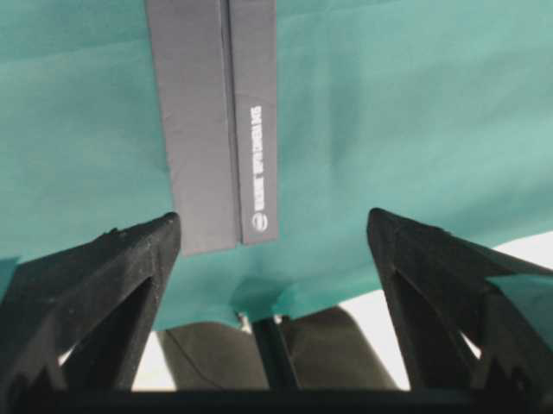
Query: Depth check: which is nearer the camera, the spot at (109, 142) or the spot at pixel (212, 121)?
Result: spot at pixel (212, 121)
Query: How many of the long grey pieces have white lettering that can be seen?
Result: One of them has visible white lettering.
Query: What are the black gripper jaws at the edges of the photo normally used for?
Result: They are used for gripping and holding objects.
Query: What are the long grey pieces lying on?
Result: A green cloth-like surface
